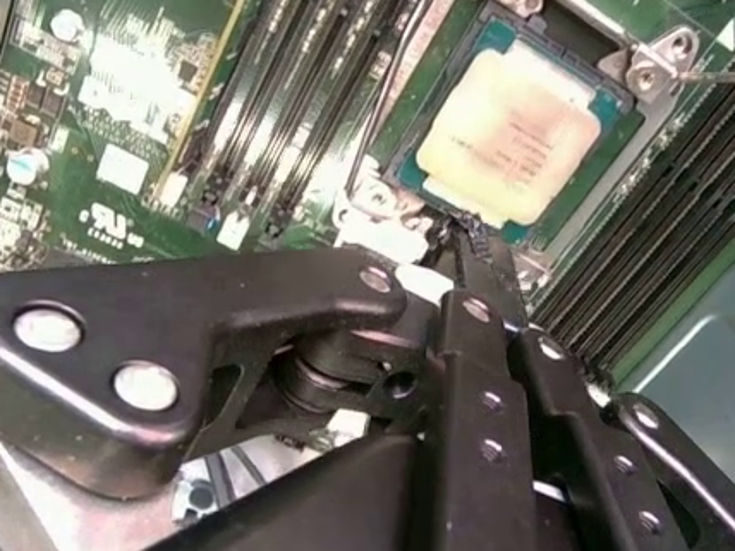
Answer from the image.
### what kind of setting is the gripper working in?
Over a computer motherboard

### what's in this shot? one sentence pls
A black multi-fingered robotic gripper is reaching over a green circuit board, next to a square processor with a metal lid.

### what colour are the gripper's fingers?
Black, with silver pins

### What is the depth value of the spot at pixel (589, 90) (centimeters)?
19.0cm

### depth of the cpu located at (510, 136)
(Unit: centimeters)
19.5cm

